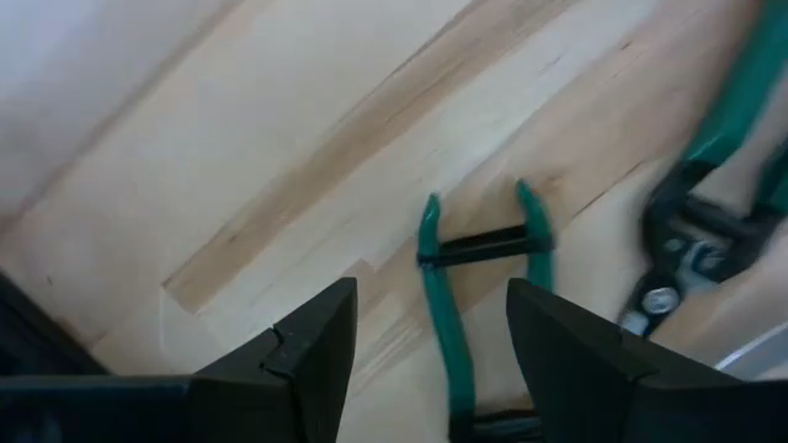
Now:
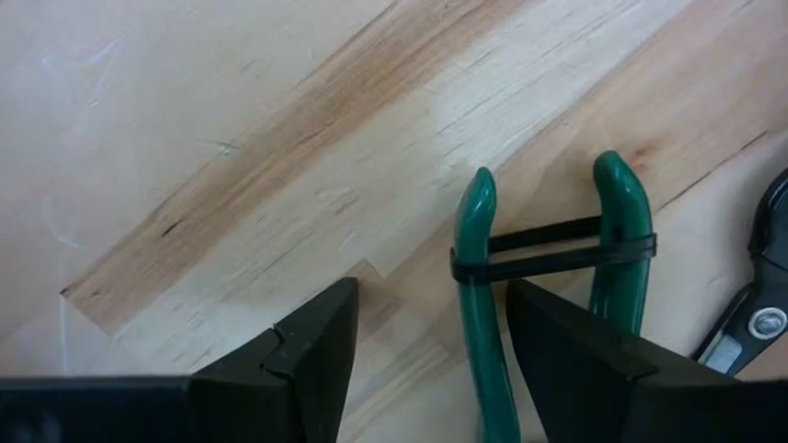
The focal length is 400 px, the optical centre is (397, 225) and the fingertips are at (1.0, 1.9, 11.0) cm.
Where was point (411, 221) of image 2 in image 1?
[392, 230]
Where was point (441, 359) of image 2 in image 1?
[417, 334]
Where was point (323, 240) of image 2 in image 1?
[332, 246]
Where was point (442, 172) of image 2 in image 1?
[412, 196]
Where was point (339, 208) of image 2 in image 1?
[343, 223]
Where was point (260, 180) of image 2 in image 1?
[290, 206]
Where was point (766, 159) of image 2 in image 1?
[646, 180]
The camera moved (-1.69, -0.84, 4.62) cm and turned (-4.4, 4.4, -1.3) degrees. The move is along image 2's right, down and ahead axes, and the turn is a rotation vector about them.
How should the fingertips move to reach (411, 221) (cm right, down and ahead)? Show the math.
In image 1: (392, 230)
Lens distortion: small
Corrected for the turn = (392, 230) rotated by (4.4, -4.4, 1.3) degrees = (361, 199)
Parallax in x = 361 - 411 = -50 px
Pixels from centre = 361 - 397 = -36 px
Depth = (focal length * move right - pixels from centre * move ahead) / parallax = (400 * (-1.69) - (-36) * 4.62) / (-50) = (-676 - (-166.32)) / (-50) = -509.68 / (-50) = 10.2 cm
Right of the camera = (x - centre x) * depth / focal length = (411 - 397) * 10.2 / 400 = 0.4 cm
Down from the camera = (y - centre y) * depth / focal length = (221 - 225) * 10.2 / 400 = -0.1 cm
Offset = (right, down, depth) - fingertips = (0.4, -0.1, 10.2) - (1.0, 1.9, 11.0) = (-0.6, -2.0, -0.8) cm
If I closed now, would that point be between the fingertips? no
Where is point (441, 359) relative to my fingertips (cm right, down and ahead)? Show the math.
In image 1: (417, 334)
Lens distortion: small
Corrected for the turn = (417, 334) rotated by (4.4, -4.4, 1.3) degrees = (384, 302)
Parallax in x = 384 - 441 = -57 px
Pixels from centre = 384 - 397 = -13 px
Depth = (focal length * move right - pixels from centre * move ahead) / parallax = (400 * (-1.69) - (-13) * 4.62) / (-57) = (-676 - (-60.06)) / (-57) = -615.94 / (-57) = 10.8 cm
Right of the camera = (x - centre x) * depth / focal length = (441 - 397) * 10.8 / 400 = 1.2 cm
Down from the camera = (y - centre y) * depth / focal length = (359 - 225) * 10.8 / 400 = 3.6 cm
Offset = (right, down, depth) - fingertips = (1.2, 3.6, 10.8) - (1.0, 1.9, 11.0) = (0.2, 1.7, -0.2) cm
If I closed now, would that point be between the fingertips? maybe
